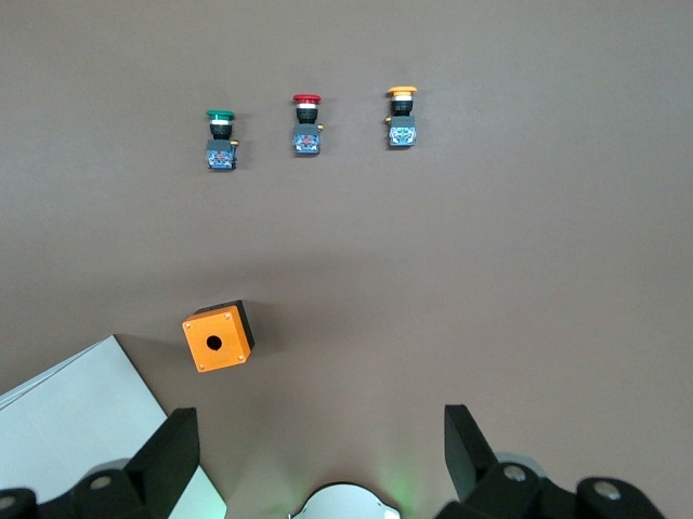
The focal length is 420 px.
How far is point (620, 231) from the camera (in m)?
0.62
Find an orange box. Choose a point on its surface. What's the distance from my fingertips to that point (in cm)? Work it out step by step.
Where the fingertips would meet: pixel (321, 413), depth ≈ 16.4 cm
Orange box: pixel (218, 330), depth ≈ 58.3 cm
Forward = object depth - fingertip depth = 58.3 - 16.4 = 41.9 cm
Right of the fingertips ≈ -17.2 cm
Down from the fingertips ≈ 3.7 cm
Distance = √(forward² + right² + down²) = √(41.9² + (-17.2)² + 3.7²) = 45.4 cm
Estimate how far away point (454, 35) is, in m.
0.56
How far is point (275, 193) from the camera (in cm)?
60.7
